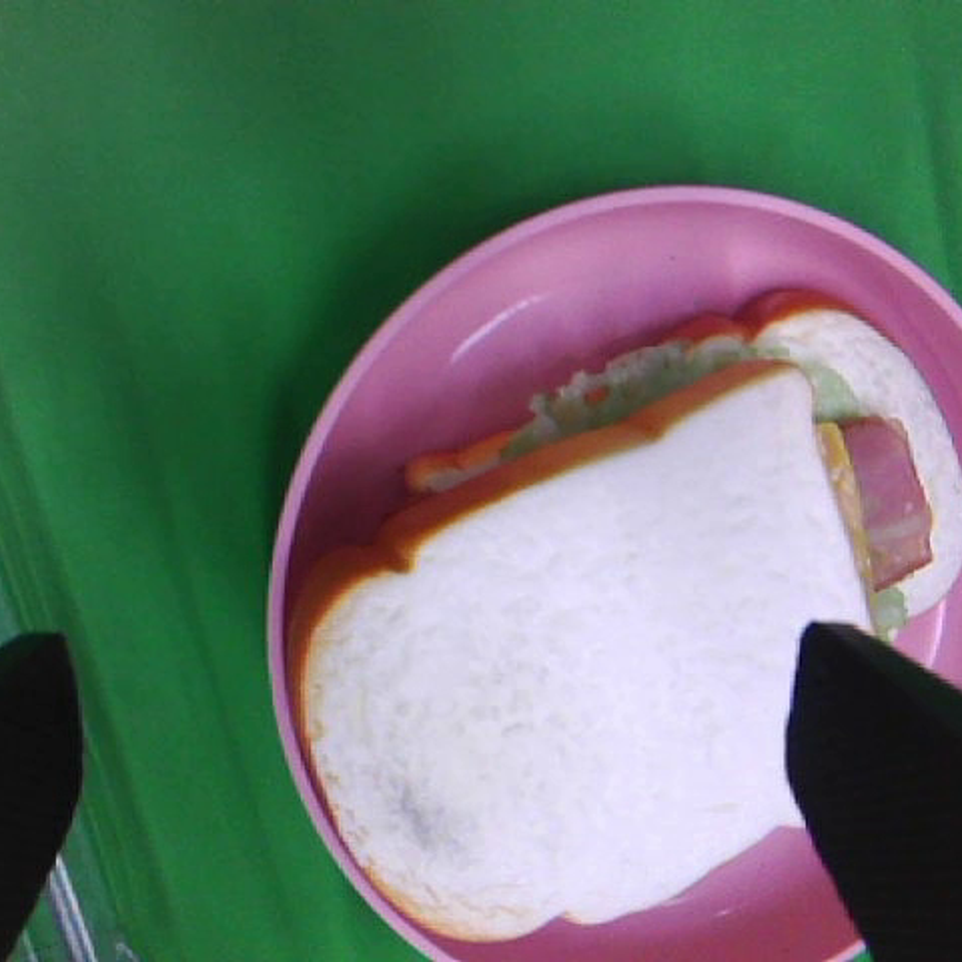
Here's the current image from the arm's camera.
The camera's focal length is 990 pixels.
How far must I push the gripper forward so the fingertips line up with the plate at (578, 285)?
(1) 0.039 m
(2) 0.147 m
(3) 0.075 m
2
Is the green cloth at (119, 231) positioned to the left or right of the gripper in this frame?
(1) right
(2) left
2
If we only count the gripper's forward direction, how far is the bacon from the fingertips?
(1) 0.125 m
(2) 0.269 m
1
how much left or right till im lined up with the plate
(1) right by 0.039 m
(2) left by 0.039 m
1
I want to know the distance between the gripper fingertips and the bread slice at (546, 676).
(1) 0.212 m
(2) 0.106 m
2
